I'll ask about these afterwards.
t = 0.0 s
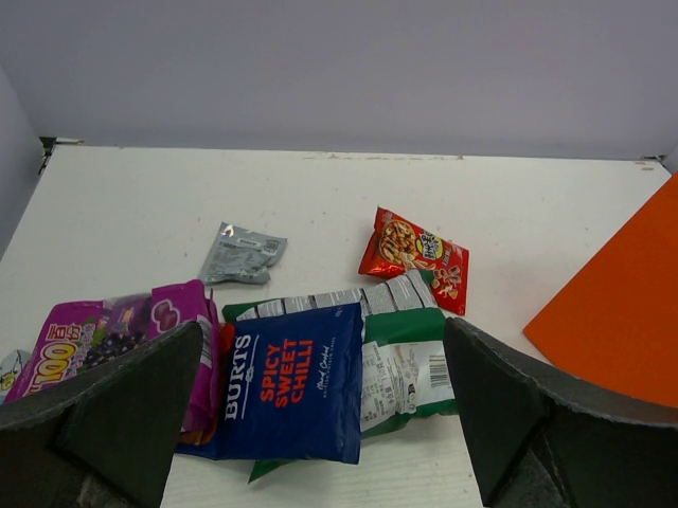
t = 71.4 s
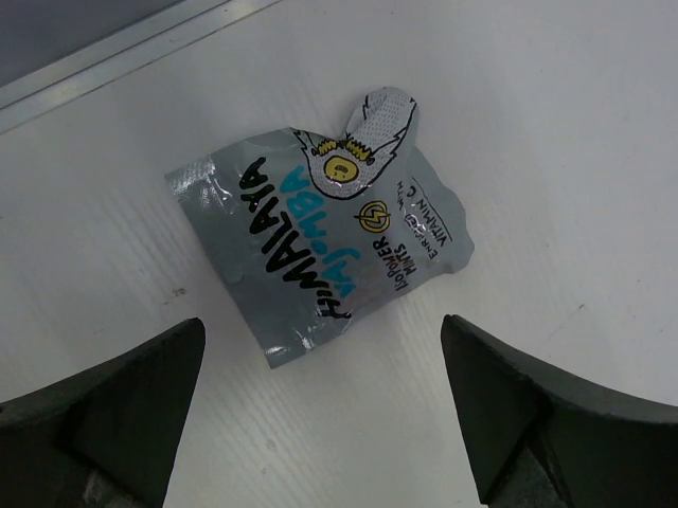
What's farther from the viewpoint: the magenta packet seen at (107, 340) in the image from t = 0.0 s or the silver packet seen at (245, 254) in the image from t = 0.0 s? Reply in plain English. Between the magenta packet seen at (107, 340) in the image from t = 0.0 s and the silver packet seen at (245, 254) in the image from t = 0.0 s, the more distant from the lens is the silver packet.
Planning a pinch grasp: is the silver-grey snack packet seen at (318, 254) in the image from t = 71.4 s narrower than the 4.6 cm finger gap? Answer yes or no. no
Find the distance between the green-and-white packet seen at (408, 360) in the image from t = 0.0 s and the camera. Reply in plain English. Looking through the camera, the green-and-white packet seen at (408, 360) in the image from t = 0.0 s is about 39.1 cm away.
